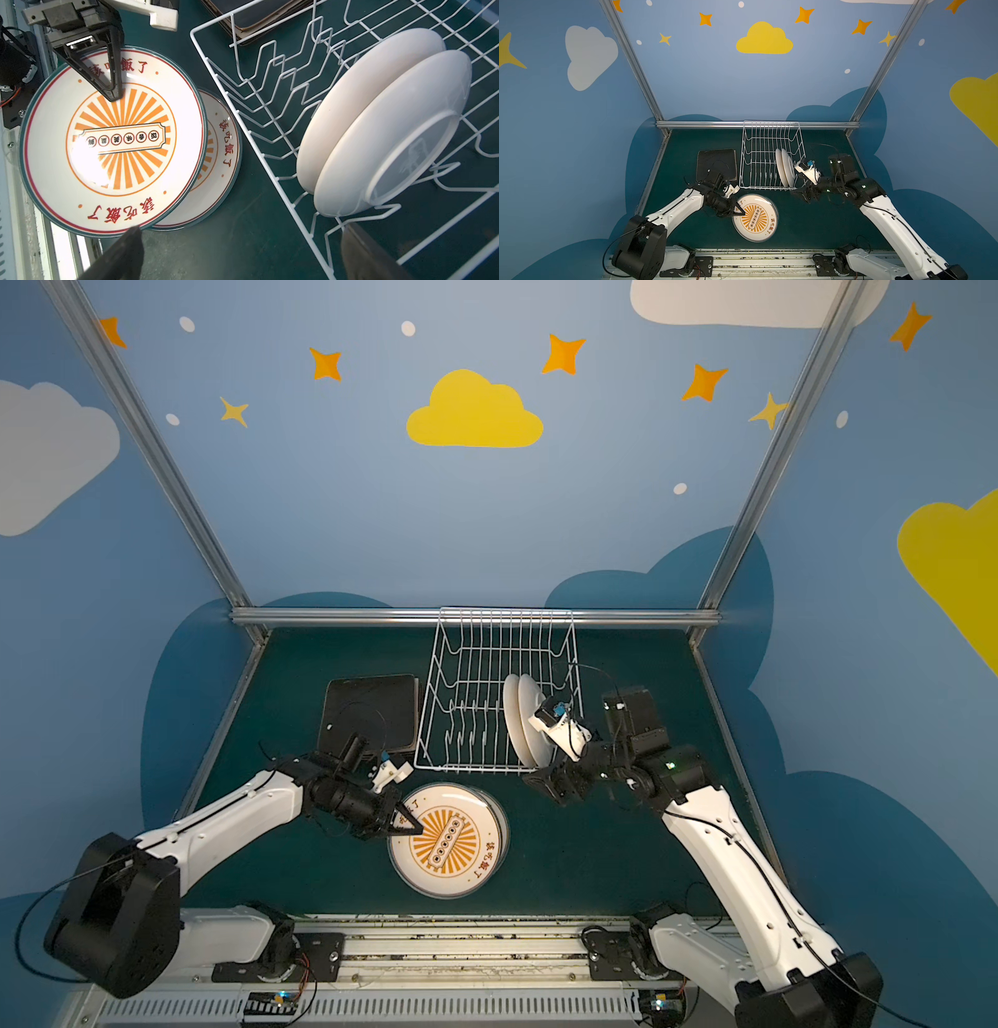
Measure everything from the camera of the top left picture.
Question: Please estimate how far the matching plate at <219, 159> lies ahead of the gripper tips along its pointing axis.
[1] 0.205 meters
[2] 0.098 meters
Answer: [1] 0.205 meters

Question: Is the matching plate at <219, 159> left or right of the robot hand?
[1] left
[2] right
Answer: [1] left

